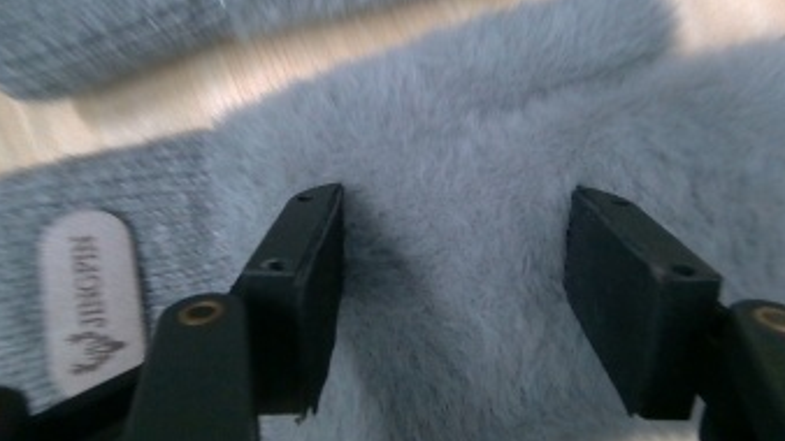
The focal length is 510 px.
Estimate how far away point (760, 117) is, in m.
0.098
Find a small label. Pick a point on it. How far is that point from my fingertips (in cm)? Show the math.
Where the fingertips would meet: at (445, 215), depth ≈ 11.2 cm
Small label: at (89, 300), depth ≈ 10.0 cm
Forward = object depth - fingertip depth = 10.0 - 11.2 = -1.2 cm
Right of the fingertips ≈ -7.2 cm
Down from the fingertips ≈ 1.6 cm
Total distance = √(forward² + right² + down²) = √((-1.2)² + (-7.2)² + 1.6²) = 7.5 cm
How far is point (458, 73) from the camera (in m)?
0.100
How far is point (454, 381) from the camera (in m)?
0.089
